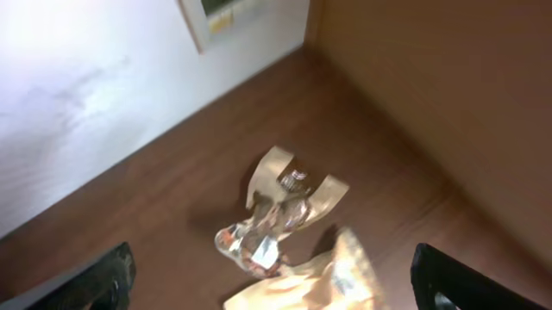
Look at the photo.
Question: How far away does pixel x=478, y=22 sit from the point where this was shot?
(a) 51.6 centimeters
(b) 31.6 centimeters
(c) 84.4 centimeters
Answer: b

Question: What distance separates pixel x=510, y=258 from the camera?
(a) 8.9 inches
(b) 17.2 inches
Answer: b

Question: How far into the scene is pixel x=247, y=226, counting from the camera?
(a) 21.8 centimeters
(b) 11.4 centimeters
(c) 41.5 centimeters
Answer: c

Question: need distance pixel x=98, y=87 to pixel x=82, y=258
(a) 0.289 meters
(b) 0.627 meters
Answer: a

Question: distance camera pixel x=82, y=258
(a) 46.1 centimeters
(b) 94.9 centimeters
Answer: a

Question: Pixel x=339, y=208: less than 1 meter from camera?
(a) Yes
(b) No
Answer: a

